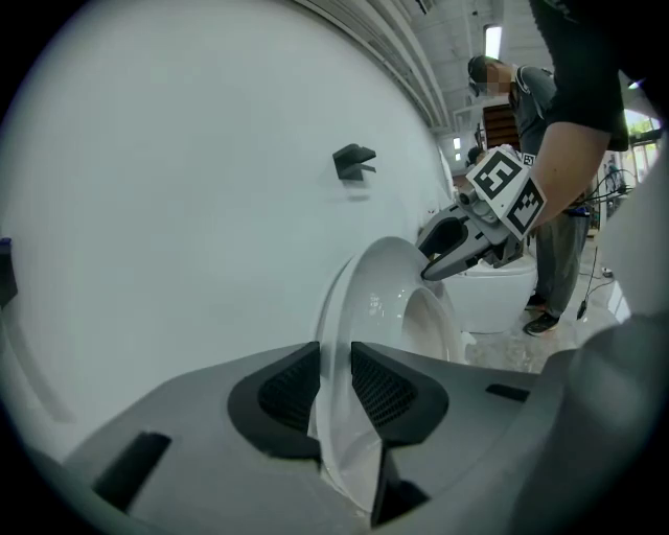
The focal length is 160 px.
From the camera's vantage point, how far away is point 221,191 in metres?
0.27

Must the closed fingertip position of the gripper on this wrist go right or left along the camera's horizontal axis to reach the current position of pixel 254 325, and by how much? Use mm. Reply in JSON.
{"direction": "left", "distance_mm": 193}

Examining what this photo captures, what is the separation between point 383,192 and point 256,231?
678 millimetres

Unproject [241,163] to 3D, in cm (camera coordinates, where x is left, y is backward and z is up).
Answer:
(21.5, -29.7, 24.0)

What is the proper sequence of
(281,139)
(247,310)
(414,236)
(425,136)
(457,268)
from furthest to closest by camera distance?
1. (425,136)
2. (414,236)
3. (281,139)
4. (247,310)
5. (457,268)

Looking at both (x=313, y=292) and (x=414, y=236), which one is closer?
(x=313, y=292)

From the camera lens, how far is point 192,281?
0.797ft

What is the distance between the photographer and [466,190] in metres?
0.15

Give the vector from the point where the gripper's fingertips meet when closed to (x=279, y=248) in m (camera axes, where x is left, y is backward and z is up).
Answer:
(0.144, -0.266, 0.099)

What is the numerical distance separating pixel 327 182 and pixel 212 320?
501 mm

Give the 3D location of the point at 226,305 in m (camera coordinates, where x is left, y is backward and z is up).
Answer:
(0.227, -0.289, -0.082)

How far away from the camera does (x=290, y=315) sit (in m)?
0.40

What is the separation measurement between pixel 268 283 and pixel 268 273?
0.082 ft

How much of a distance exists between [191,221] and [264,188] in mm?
181

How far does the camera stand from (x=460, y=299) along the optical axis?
779mm

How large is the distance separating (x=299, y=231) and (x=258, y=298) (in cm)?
20.2

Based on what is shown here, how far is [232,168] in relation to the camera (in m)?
0.28

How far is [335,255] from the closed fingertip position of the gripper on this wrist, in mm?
411

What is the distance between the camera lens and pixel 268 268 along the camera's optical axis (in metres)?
0.36

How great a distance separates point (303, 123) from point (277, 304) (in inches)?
22.27

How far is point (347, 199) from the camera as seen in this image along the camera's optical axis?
0.56 m

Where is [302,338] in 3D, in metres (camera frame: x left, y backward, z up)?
(0.091, -0.421, -0.204)

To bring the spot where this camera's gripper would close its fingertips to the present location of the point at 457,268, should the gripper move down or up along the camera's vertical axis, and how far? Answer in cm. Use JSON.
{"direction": "up", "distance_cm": 5.1}

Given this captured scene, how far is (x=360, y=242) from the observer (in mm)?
610

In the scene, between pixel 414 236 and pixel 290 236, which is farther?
pixel 414 236

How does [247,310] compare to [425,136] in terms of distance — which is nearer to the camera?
[247,310]

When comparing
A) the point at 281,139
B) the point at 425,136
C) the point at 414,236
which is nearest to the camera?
the point at 281,139
